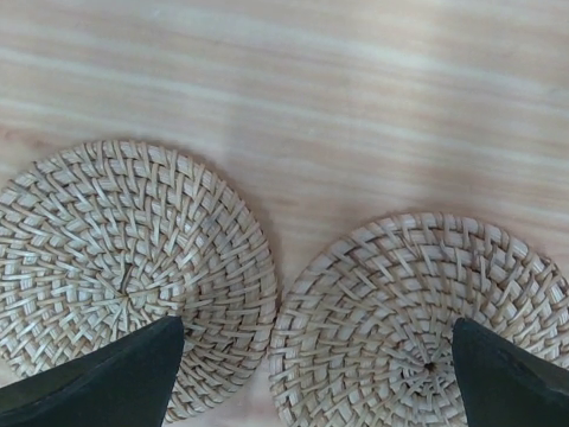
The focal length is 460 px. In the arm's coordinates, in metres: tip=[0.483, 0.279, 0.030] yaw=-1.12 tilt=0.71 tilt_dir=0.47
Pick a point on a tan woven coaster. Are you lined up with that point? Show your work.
Tan woven coaster: pixel (364, 386)
Where the gripper would land if it went straight down: (316, 326)
Gap right in the picture ≈ 0.015 m
Gap up in the picture ≈ -0.021 m
Picture right, in the arm's axes = (cos(yaw), sin(yaw)) = (cos(-1.12), sin(-1.12)) = (0.436, -0.900)
Picture up, in the arm's axes = (-sin(yaw), cos(yaw)) = (0.900, 0.436)
Move = gap right × picture right + gap up × picture up = 0.015 × (0.436, -0.900) + (-0.021) × (0.900, 0.436) = (-0.012, -0.023) m
New position = tip + move = (0.483, 0.279) + (-0.012, -0.023) = (0.471, 0.256) m
Length of the move = √((-0.012)² + (-0.023)²) = 0.026 m
Lined up (within 0.02 m)? 0.026 ≥ 0.02, so no
